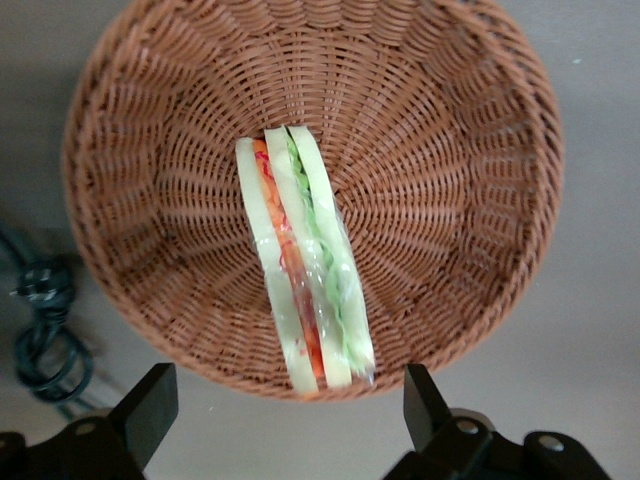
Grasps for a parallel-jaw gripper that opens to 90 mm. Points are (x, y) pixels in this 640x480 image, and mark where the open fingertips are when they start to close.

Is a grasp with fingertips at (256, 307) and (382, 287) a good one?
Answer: Yes

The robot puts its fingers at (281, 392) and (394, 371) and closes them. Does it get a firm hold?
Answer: No

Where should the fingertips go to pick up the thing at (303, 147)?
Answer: [[240, 294], [385, 245]]

